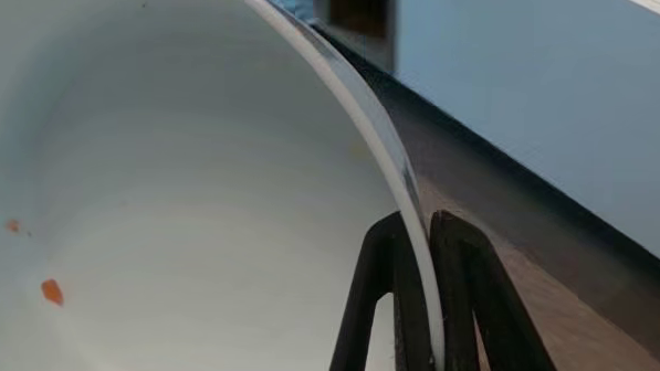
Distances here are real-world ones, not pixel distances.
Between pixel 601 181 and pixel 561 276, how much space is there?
169 mm

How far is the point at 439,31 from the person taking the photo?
1.072 metres

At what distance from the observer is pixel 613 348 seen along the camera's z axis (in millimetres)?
921

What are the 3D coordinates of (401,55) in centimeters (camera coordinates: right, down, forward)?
(11.7, -20.8, 117.6)

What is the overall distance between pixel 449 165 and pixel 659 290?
399 mm

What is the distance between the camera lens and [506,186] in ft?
3.822

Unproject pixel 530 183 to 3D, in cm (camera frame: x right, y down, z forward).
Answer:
(33.1, -0.2, 116.6)

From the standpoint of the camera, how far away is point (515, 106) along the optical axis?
100.0cm

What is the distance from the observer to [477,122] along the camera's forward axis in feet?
3.577

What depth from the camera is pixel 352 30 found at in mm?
1282

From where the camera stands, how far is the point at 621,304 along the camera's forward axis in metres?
0.973

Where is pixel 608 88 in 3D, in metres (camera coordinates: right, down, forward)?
(0.333, -0.115, 0.846)

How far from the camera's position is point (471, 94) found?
42.20 inches

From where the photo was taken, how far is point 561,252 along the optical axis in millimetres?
1053
